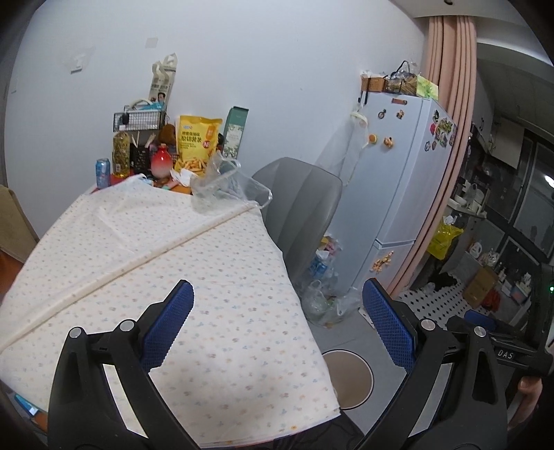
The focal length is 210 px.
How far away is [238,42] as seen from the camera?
81.7cm

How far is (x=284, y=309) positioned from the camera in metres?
0.39

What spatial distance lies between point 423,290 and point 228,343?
2.19 m

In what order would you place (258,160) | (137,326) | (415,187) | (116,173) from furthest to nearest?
(258,160) → (415,187) → (116,173) → (137,326)

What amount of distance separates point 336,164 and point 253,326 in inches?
48.97

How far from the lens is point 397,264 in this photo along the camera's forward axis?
1.31 metres

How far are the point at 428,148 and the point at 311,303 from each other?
3.605ft

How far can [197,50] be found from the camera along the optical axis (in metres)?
0.78

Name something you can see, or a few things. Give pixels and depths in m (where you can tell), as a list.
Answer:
- crumpled clear plastic bag [228, 187]
- table [145, 262]: 0.394 m
- can [102, 172]: 0.590 m

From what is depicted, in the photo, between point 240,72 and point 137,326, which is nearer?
point 137,326

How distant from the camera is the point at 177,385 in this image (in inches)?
8.10

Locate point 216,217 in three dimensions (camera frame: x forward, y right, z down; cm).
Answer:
(60.4, -17.5, -1.2)

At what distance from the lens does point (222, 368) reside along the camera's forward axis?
0.25 meters

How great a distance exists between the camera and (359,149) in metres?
1.17

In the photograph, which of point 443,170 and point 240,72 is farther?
point 443,170

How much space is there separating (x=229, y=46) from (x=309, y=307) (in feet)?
5.07

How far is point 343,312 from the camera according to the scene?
108.4cm

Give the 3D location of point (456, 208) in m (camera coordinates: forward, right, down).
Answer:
(1.281, 1.472, -0.106)
